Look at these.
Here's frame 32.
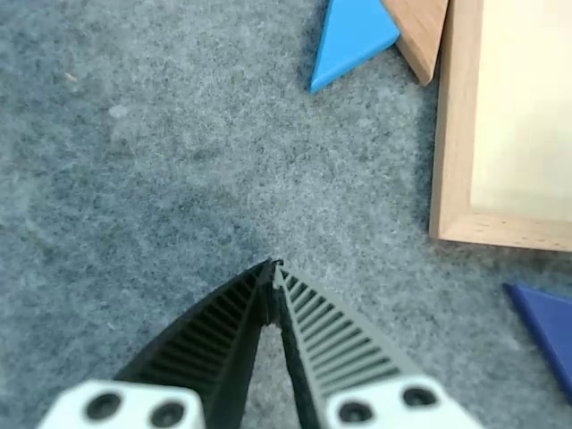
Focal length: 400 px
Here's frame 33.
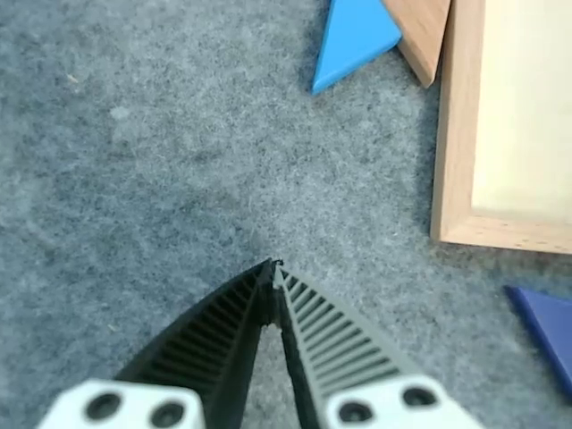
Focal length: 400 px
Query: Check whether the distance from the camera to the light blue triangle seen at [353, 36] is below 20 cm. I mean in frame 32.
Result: yes
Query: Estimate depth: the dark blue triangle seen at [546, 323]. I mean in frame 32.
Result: 12.8 cm
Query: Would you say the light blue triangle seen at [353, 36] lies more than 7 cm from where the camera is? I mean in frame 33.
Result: yes
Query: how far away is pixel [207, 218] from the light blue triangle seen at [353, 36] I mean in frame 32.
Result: 7.6 cm
